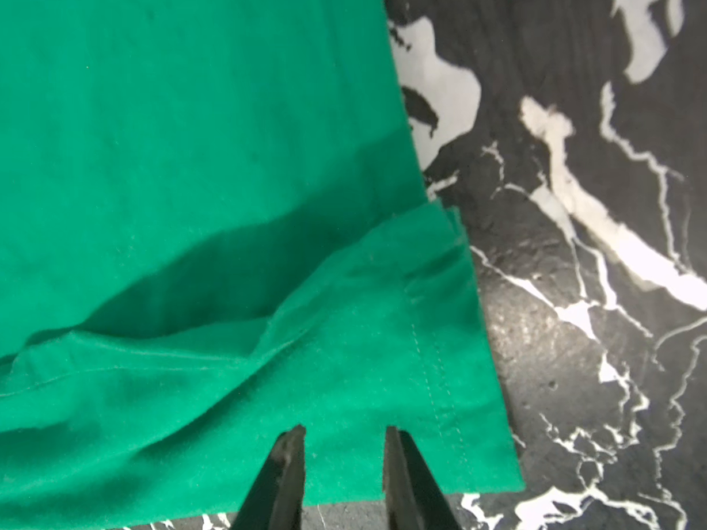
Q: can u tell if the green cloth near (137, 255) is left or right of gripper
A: left
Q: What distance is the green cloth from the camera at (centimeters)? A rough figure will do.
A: 14
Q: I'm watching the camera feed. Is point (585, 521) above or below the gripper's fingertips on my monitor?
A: below
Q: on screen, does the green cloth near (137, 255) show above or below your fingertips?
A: above
